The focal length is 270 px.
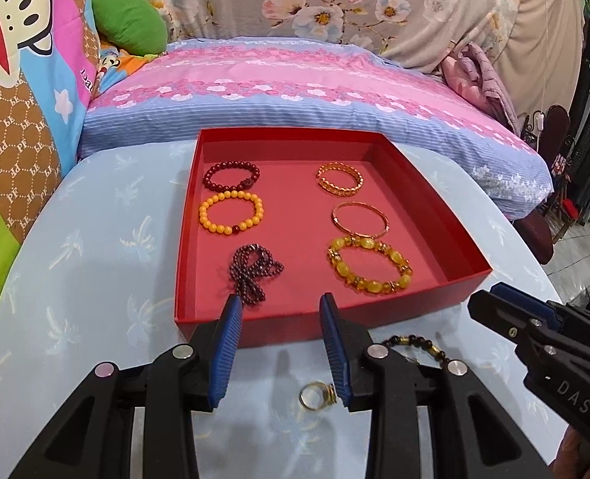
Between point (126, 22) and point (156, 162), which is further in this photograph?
point (126, 22)

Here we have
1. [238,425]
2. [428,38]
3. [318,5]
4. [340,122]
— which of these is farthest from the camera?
[428,38]

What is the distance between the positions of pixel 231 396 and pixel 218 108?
1.301ft

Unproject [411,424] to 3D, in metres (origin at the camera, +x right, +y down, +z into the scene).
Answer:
(0.029, 0.044, 0.050)

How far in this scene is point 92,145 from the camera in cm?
36.0

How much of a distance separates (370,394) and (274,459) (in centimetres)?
11.3

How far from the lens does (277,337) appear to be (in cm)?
16.7

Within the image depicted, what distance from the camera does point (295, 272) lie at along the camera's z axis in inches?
8.80

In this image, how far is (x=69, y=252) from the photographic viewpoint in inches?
7.85

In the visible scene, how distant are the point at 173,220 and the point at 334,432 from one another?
0.231 metres

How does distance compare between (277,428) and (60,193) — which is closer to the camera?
(277,428)

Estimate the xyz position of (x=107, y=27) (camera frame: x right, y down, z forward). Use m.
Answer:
(-0.523, -0.600, 0.444)

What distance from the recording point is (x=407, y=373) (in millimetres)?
68

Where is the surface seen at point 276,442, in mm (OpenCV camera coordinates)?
(-9, 126, 134)

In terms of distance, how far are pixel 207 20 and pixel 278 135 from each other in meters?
0.950

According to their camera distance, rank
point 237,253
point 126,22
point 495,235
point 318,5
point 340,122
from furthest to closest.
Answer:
point 318,5 > point 126,22 > point 340,122 > point 495,235 > point 237,253

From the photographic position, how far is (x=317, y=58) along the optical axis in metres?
0.782

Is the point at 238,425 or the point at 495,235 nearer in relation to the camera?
the point at 238,425

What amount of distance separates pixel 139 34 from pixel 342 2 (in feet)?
2.626

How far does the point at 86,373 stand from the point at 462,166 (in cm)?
68.7

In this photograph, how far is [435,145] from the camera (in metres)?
0.473

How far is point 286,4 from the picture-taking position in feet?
2.558

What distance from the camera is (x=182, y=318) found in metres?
0.144
